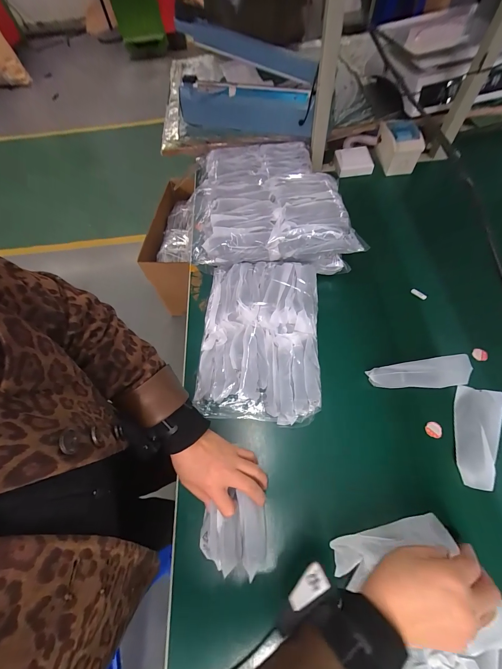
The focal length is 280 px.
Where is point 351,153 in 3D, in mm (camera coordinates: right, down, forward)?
(272, -491, 744)

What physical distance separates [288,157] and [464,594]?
0.806 meters

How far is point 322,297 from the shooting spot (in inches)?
28.35

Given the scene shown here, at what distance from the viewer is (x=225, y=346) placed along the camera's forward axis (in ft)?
1.599

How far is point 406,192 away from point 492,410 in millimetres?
550

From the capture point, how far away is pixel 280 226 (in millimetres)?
509

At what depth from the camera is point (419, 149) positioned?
665 mm

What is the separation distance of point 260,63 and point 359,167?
0.340 metres

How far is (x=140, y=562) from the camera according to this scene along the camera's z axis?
11.03 inches

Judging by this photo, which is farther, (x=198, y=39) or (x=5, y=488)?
(x=198, y=39)

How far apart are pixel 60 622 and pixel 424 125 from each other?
1.076m

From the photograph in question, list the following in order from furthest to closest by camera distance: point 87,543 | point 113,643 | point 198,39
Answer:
point 198,39, point 113,643, point 87,543

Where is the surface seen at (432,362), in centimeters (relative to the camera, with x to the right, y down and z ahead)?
(30.5, 4.8, 46.2)

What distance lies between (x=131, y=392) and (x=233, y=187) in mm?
446

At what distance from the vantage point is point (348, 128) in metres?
0.727

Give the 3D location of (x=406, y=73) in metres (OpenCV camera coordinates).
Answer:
(0.349, -0.585, 0.617)

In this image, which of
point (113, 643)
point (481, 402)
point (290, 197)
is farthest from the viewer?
point (290, 197)

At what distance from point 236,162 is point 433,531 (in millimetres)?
828

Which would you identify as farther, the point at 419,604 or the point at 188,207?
the point at 188,207

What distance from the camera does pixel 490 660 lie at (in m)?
0.286

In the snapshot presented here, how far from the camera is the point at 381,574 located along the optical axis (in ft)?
0.894

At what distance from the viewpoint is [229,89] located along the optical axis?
0.683m

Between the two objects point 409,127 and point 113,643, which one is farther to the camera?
point 409,127
